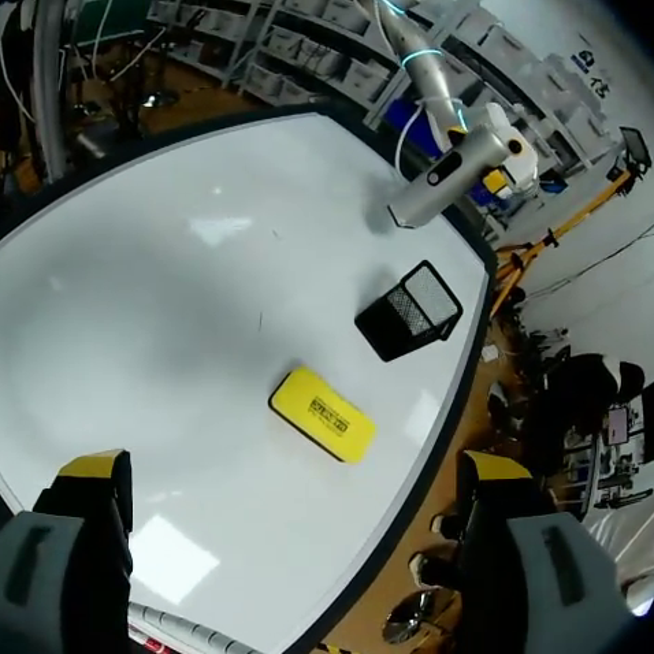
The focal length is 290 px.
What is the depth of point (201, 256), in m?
0.310
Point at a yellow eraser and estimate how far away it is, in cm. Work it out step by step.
Position in the image: (304, 400)
Edge pixels: (308, 437), (340, 397)
Size in pixels = √((340 − 308)² + (437 − 397)²) = 51 px
Real size ≈ 5.0 cm
Depth = focal length × real size / size in pixels = 290 × 5.0 / 51 = 28.4 cm
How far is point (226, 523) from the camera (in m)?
0.218
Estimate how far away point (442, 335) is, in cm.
27.5
